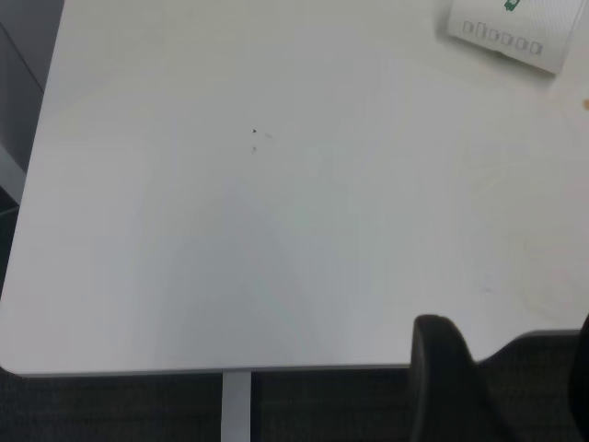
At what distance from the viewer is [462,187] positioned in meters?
0.535

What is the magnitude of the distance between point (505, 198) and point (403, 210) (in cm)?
9.6

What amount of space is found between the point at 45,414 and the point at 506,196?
1.132 meters

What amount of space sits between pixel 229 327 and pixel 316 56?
1.012ft

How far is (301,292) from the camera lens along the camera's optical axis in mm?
489

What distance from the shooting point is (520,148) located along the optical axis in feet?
1.817

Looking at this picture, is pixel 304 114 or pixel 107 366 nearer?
pixel 107 366

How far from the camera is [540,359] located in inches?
50.05

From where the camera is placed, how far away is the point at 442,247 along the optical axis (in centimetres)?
50.7

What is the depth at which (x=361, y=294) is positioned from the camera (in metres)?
0.488

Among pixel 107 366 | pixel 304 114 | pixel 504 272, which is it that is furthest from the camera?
pixel 304 114

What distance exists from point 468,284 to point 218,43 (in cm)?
36.5

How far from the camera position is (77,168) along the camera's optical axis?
0.548 m

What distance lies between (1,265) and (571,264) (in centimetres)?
116.0

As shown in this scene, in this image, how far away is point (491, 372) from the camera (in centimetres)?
126.3

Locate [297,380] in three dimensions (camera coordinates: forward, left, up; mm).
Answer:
(1263, 7, -342)

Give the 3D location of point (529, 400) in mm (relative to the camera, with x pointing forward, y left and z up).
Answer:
(1236, -496, -375)

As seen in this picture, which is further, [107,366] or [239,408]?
[239,408]

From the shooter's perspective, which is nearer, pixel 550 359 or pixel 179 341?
pixel 179 341

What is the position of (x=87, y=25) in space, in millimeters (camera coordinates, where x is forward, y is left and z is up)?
(632, 236, 225)

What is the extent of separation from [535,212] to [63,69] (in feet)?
1.633

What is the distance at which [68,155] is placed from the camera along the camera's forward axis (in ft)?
1.820

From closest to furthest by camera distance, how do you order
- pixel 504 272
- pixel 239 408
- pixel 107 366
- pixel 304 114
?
pixel 107 366, pixel 504 272, pixel 304 114, pixel 239 408
